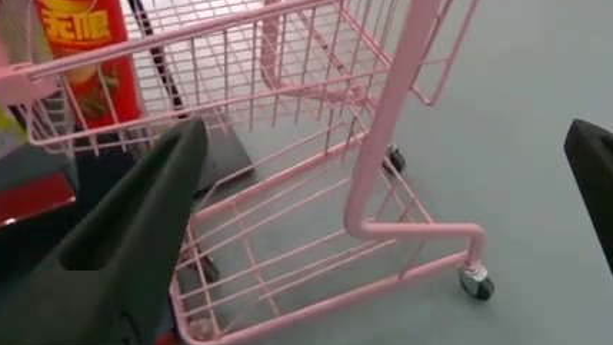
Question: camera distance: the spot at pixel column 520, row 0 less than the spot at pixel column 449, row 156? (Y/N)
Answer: N

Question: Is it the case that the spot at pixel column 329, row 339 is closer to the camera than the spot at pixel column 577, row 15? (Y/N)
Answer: Y

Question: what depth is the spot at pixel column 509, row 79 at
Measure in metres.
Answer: 1.48

